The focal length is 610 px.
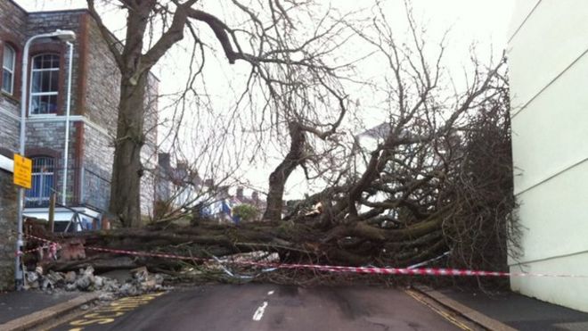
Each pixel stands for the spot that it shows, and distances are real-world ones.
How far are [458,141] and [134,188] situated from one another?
31.5 ft

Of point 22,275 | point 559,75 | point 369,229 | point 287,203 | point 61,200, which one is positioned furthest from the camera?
point 61,200

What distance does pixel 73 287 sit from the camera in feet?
42.5

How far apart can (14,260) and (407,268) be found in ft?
28.1

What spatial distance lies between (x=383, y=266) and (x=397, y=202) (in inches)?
61.9

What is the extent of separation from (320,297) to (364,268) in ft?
5.23

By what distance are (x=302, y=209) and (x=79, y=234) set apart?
608 cm

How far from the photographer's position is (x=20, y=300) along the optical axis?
10.8 metres

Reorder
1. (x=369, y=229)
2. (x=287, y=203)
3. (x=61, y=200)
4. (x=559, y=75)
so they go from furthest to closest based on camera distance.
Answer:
(x=61, y=200), (x=287, y=203), (x=369, y=229), (x=559, y=75)

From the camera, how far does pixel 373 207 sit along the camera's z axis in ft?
52.2

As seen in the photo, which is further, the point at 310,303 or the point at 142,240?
the point at 142,240

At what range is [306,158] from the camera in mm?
16781

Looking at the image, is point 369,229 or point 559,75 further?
point 369,229

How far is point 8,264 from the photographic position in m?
11.9

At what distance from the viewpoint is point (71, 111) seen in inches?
1005

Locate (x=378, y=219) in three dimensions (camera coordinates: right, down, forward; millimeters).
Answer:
(2203, 1422, 15891)

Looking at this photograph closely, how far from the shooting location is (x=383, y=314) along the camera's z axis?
9.91 m

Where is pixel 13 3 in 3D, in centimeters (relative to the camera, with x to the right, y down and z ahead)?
(-1153, -667, 2498)

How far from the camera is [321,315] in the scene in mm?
9805

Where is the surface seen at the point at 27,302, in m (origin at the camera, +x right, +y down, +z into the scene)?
(-4.70, 2.40, 10.69)

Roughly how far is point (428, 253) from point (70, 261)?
8.59 metres

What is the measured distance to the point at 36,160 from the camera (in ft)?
84.5

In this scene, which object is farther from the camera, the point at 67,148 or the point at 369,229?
the point at 67,148
